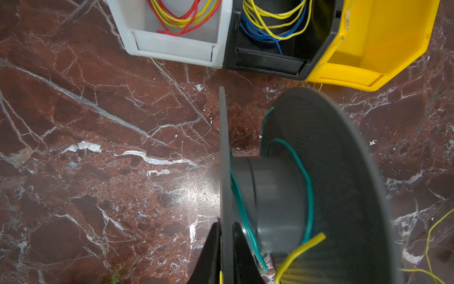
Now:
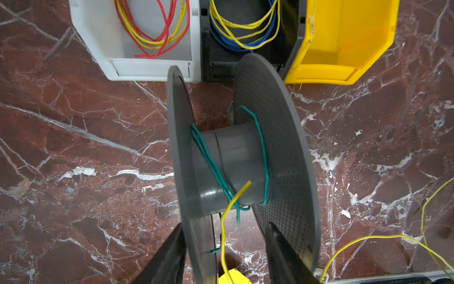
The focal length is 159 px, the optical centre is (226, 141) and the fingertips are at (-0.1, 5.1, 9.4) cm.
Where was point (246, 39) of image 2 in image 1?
[274, 29]
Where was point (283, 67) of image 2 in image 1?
[309, 62]
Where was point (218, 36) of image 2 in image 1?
[243, 22]
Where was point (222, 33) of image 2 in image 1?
[250, 19]
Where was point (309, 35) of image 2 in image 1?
[343, 31]
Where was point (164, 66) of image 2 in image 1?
[187, 46]
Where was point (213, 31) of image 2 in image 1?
[240, 16]
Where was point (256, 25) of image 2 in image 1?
[286, 16]
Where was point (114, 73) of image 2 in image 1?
[134, 46]
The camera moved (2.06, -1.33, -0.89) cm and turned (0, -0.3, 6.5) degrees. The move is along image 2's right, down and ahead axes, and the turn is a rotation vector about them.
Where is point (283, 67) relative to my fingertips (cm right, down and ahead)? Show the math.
Match in image 1: (309, 62)
Lens distortion: small
With the camera's turn undone = (309, 62) rotated by (0, 0.3, -6.5) degrees = (301, 53)
Parallax in x = 301 - 283 = 18 px
Pixels from centre = 301 - 226 = 75 px
Depth = (focal length × move right - pixels from centre × move ahead) / parallax = (159 × 2.06 - 75 × (-0.89)) / 18 = (327.54 - (-66.75)) / 18 = 394.29 / 18 = 21.9 cm
Right of the camera ≈ 7.9 cm
Down from the camera ≈ -9.6 cm
From the fingertips = (right, down, depth) - fingertips = (7.9, -9.6, 21.9) - (-0.1, 5.1, 9.4) = (8.0, -14.7, 12.5) cm
Is that point where the fingertips would close? no
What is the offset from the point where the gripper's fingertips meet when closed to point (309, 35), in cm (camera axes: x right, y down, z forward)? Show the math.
Match in image 1: (343, 31)
Lens distortion: small
With the camera's turn undone = (343, 31) rotated by (0, 0.3, -6.5) degrees = (331, 18)
Parallax in x = 331 - 309 = 22 px
Pixels from centre = 331 - 226 = 105 px
Depth = (focal length × move right - pixels from centre × move ahead) / parallax = (159 × 2.06 - 105 × (-0.89)) / 22 = (327.54 - (-93.45)) / 22 = 420.99 / 22 = 19.1 cm
Right of the camera ≈ 10.0 cm
Down from the camera ≈ -11.8 cm
From the fingertips = (right, down, depth) - fingertips = (10.0, -11.8, 19.1) - (-0.1, 5.1, 9.4) = (10.1, -16.9, 9.7) cm
Is that point where the fingertips would close? no
